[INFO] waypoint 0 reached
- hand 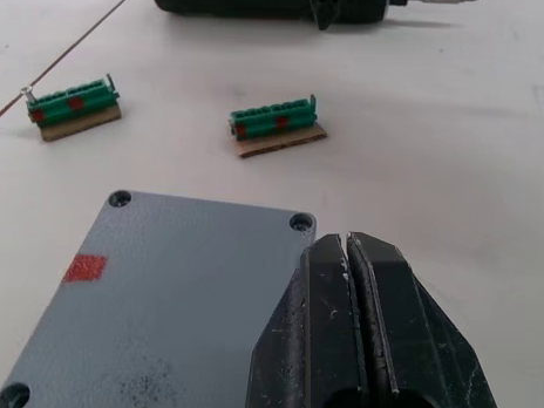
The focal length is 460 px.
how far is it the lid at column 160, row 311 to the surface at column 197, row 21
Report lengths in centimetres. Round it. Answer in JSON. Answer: {"result_cm": 28}
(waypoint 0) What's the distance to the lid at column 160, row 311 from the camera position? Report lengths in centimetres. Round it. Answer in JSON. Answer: {"result_cm": 13}
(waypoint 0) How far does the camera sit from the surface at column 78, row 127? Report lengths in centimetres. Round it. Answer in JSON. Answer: {"result_cm": 27}
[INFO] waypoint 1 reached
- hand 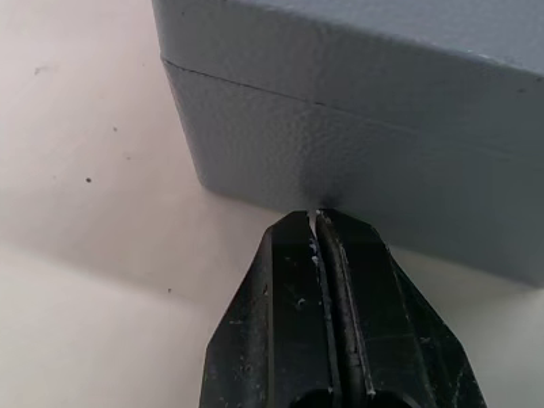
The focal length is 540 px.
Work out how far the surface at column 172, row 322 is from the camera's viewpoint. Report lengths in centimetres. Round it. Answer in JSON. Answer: {"result_cm": 10}
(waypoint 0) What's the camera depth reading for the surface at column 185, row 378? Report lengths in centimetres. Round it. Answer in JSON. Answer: {"result_cm": 12}
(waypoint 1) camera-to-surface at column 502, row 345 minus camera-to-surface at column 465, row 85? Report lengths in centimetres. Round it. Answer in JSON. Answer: {"result_cm": 4}
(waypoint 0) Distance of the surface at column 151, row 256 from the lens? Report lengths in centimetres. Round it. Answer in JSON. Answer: {"result_cm": 15}
